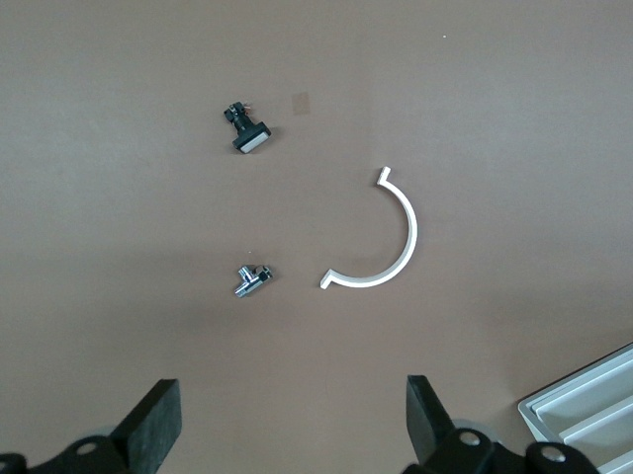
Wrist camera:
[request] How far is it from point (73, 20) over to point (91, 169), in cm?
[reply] Close to 19.9 centimeters.
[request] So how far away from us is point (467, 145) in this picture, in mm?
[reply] 535 millimeters or so.
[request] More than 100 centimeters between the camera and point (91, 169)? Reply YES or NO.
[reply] NO.
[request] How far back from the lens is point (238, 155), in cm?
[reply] 54.1 centimeters or so.
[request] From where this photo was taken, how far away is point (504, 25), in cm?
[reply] Maybe 50.9 centimeters.
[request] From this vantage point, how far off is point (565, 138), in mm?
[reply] That's 531 millimeters.
